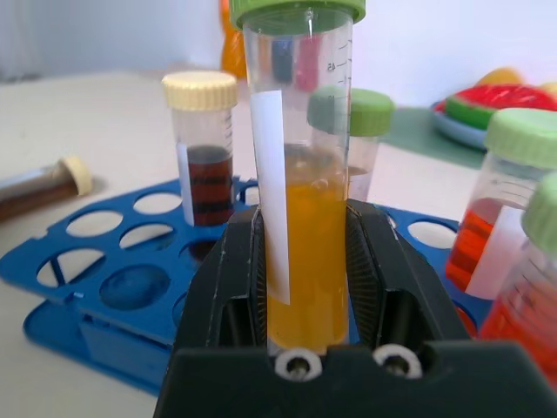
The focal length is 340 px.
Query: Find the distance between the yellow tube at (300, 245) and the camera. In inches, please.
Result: Close to 3.6 in.
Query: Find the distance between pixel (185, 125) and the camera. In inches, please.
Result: Close to 6.3 in.
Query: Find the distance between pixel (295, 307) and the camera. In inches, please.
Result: Close to 3.9 in.
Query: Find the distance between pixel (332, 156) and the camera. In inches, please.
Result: Close to 3.4 in.
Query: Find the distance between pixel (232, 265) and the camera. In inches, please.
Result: Close to 2.9 in.
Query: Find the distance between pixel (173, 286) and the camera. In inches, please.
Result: Close to 5.6 in.
